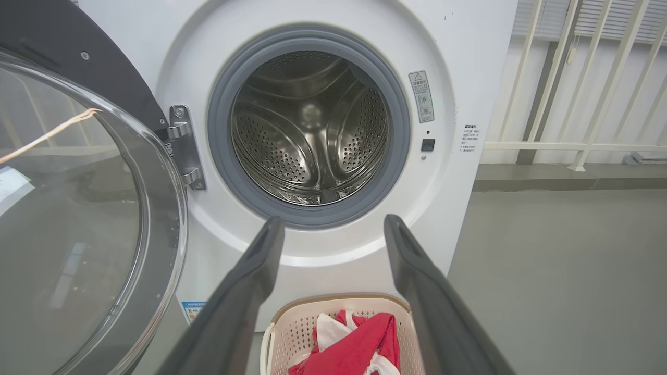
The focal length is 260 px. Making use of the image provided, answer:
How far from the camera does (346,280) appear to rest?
53.6cm

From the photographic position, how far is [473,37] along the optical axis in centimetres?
33.2

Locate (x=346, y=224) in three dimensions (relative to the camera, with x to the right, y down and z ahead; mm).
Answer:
(24, 48, 495)

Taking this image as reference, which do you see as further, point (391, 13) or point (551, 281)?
point (551, 281)

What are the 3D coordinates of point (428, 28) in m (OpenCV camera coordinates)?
(0.126, -0.230, 0.333)

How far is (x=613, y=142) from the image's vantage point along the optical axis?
4.097ft

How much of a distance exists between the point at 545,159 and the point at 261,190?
1.569m

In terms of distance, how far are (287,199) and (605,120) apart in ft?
5.472

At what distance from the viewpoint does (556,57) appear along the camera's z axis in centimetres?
112.8

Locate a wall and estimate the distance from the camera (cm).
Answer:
(573, 78), 116.8 cm

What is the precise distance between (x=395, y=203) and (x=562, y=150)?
4.636ft

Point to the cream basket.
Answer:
(292, 333)

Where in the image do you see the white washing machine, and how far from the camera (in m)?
(468, 78), 0.359 m

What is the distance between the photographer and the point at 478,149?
0.407 meters

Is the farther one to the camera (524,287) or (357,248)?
(524,287)

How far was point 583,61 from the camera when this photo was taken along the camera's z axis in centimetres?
112.7

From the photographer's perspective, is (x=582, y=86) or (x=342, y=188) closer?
(x=342, y=188)

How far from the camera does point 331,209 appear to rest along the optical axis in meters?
0.487

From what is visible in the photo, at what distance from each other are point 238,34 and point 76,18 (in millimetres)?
173

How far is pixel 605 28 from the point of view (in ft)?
3.411
